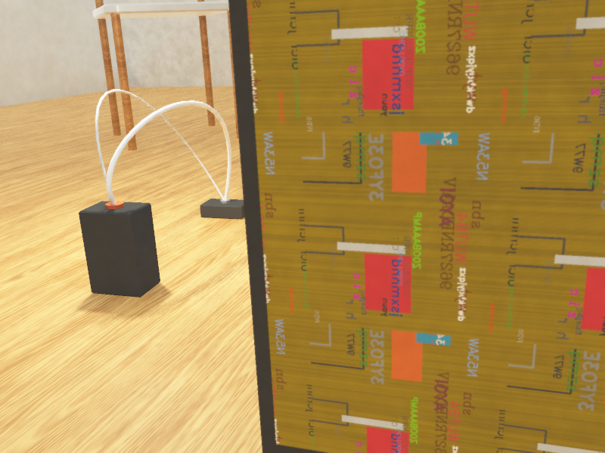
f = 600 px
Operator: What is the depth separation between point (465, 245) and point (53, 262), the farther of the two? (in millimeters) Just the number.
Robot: 732
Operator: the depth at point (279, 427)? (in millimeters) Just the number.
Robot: 337
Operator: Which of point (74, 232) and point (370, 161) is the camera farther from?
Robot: point (74, 232)
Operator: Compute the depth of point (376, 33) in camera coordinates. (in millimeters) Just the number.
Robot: 257
